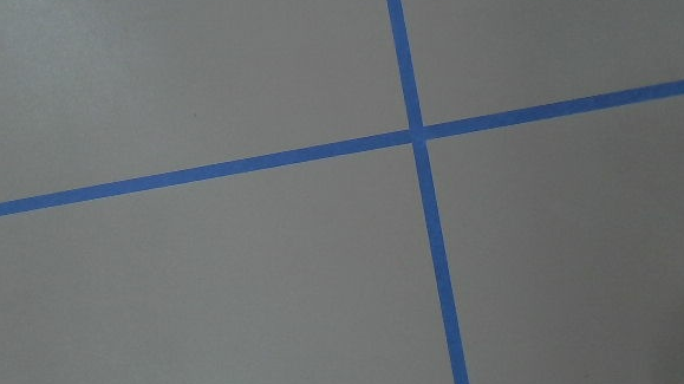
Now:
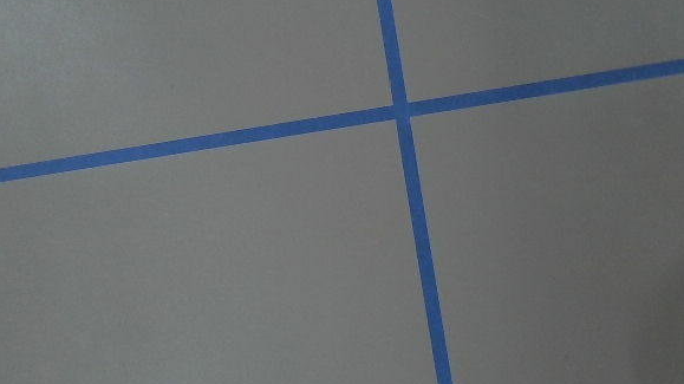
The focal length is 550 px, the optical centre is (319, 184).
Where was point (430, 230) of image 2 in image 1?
[448, 252]
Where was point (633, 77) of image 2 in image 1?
[650, 96]
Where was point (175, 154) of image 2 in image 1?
[199, 180]
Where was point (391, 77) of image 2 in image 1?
[407, 101]
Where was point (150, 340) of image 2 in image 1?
[178, 361]
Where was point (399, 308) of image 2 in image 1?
[419, 329]
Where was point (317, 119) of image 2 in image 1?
[335, 144]
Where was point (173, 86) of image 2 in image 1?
[196, 115]
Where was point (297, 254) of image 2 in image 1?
[317, 276]
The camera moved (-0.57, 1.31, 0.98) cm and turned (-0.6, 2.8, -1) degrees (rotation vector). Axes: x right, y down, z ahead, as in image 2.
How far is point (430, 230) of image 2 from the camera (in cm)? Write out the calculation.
Same point in image 1: (448, 252)
Lens distortion: small
Without the rotation = (448, 252) rotated by (0.6, -2.8, 1) degrees = (419, 247)
Parallax in y = 247 - 230 = 17 px
Pixels from centre = 247 - 184 = 63 px
Depth = (focal length · move down - pixels from centre · move ahead) / parallax = (550 · 1.31 - 63 · 0.98) / 17 = (720.5 - 61.74) / 17 = 658.76 / 17 = 38.8 cm
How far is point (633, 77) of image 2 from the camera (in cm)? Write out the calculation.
Same point in image 1: (650, 96)
Lens distortion: small
Without the rotation = (650, 96) rotated by (0.6, -2.8, 1) degrees = (616, 98)
Parallax in y = 98 - 77 = 21 px
Pixels from centre = 98 - 184 = -86 px
Depth = (focal length · move down - pixels from centre · move ahead) / parallax = (550 · 1.31 - (-86) · 0.98) / 21 = (720.5 - (-84.28)) / 21 = 804.78 / 21 = 38.3 cm
